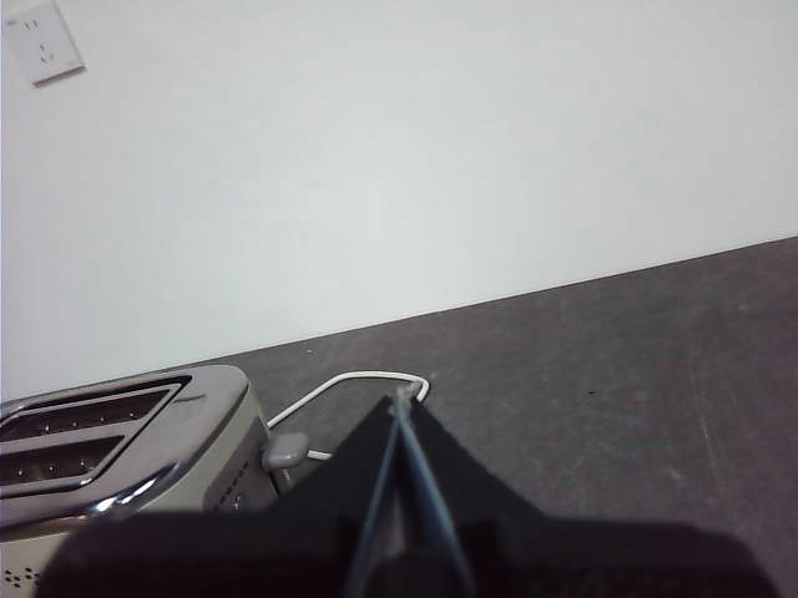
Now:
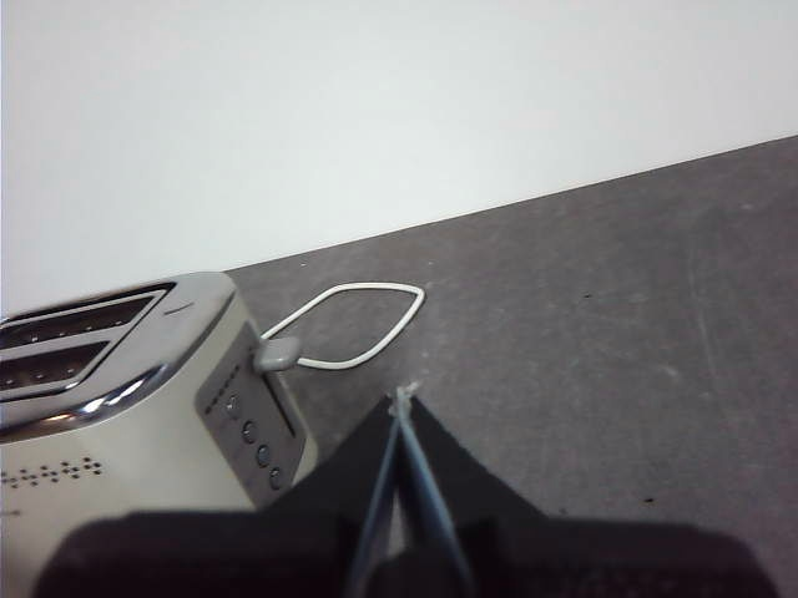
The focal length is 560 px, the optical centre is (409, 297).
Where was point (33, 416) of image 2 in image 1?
[41, 514]
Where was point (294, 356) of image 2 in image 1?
[303, 453]
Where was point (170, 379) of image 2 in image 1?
[181, 478]
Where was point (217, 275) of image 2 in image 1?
[228, 368]
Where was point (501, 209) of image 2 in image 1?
[504, 301]
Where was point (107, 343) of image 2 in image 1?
[123, 437]
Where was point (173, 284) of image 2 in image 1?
[189, 378]
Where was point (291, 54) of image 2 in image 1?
[308, 155]
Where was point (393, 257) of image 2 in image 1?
[398, 345]
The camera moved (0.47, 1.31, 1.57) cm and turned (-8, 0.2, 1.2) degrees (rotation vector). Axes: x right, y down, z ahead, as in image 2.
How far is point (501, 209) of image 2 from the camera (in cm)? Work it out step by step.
Same point in image 1: (504, 301)
Lens distortion: small
Without the rotation = (504, 301) rotated by (8, -0.2, -1.2) degrees = (502, 220)
Shift in y = 220 − 209 = 11 px
Pixels from centre = 220 − 297 = -77 px
Depth = (focal length × move down − pixels from centre × move ahead) ÷ shift = (560 × 1.31 − (-77) × 1.57) ÷ 11 = (733.6 − (-120.89)) ÷ 11 = 854.49 ÷ 11 = 77.7 cm
